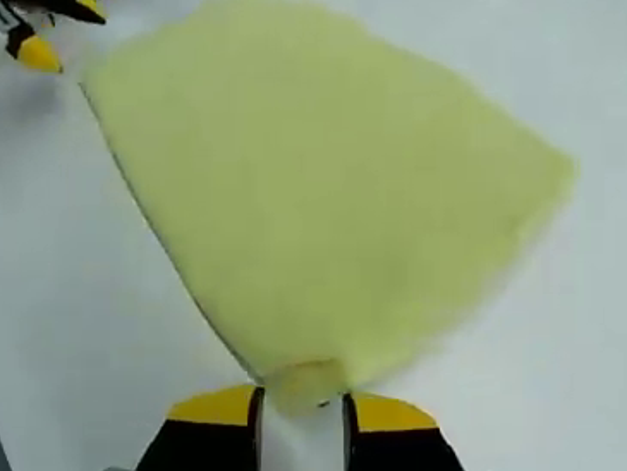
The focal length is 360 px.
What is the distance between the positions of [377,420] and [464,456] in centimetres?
6.6

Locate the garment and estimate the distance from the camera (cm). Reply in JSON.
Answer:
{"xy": [325, 174], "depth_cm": 19.5}

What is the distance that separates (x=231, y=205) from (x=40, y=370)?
0.146m

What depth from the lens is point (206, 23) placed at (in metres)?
0.302

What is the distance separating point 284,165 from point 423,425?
153 millimetres

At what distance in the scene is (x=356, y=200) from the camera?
0.605ft

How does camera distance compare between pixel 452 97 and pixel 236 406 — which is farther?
pixel 452 97

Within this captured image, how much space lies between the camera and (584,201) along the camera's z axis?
17.5cm

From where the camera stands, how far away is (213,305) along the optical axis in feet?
0.534

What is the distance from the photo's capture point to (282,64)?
25.1cm

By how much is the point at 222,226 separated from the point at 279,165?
0.047m

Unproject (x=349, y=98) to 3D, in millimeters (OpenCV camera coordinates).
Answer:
(24, -88, 223)

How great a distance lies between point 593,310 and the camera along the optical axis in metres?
0.143

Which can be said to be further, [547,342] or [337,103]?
[337,103]

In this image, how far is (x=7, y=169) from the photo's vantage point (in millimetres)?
236

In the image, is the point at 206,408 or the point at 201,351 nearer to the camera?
the point at 206,408

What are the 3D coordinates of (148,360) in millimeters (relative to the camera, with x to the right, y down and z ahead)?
(-77, 59, 151)

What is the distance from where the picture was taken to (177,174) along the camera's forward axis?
0.675ft
